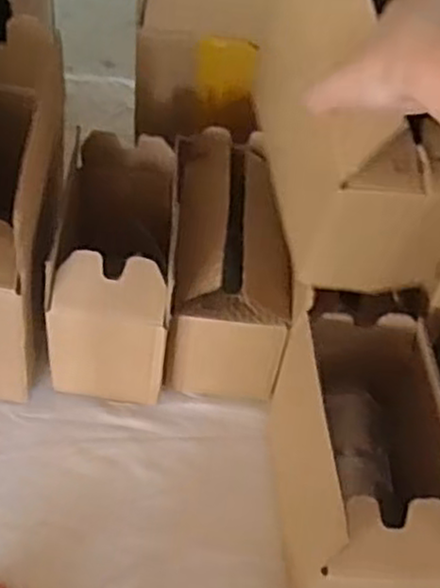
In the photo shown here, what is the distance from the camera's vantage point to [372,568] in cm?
46.0

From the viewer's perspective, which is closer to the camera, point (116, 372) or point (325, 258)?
point (325, 258)

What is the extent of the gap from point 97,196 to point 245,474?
0.944 ft

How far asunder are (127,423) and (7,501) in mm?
123

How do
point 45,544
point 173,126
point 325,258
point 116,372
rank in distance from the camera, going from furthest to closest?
point 173,126, point 116,372, point 45,544, point 325,258

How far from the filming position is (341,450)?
1.841 feet

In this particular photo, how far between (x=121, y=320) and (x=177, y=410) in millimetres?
113

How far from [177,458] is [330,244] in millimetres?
238

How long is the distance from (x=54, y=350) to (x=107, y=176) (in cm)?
18.1

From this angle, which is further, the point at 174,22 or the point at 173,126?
the point at 173,126

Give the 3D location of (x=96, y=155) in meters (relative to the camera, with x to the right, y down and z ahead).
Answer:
(-0.113, -0.125, 0.654)

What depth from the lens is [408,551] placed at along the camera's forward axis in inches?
17.87

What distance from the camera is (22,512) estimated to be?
54.7cm

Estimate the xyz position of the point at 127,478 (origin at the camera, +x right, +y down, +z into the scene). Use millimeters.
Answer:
(-76, 153, 577)

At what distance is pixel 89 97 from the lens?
0.904 meters

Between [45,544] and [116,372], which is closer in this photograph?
[45,544]

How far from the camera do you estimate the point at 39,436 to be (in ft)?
1.952

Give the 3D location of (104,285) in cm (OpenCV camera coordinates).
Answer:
(-8.9, -0.7, 54.3)

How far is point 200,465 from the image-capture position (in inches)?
23.42

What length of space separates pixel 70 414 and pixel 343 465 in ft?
0.776

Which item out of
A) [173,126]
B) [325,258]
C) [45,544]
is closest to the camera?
[325,258]

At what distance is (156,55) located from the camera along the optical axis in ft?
2.202

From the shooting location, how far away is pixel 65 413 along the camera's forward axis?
617 millimetres
